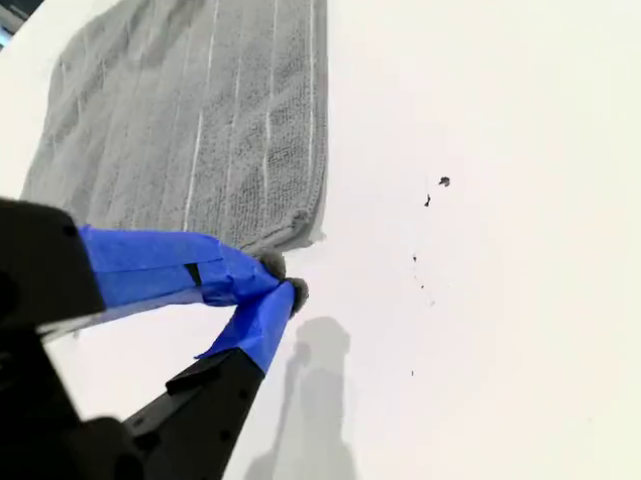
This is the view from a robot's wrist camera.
Going straight from the point at (448,199) to the towel seen at (191,119) covers 6.8 in.
In camera coordinates, the towel seen at (191,119) has a depth of 10.3 in.
Of the point at (262,64) and the point at (448,199), the lower depth value goes to the point at (448,199).
Along the camera's viewing axis, the point at (300,146) is 7.8 in out.
In camera coordinates, the point at (553,375) has a depth of 4.5 in.
Measured from the camera, the point at (198,215) is 8.7 in away.
From where the picture was taken, the point at (457,305) is about 5.3 in away.
Along the camera's viewing axis, the point at (339,458) is 5.4 in out.
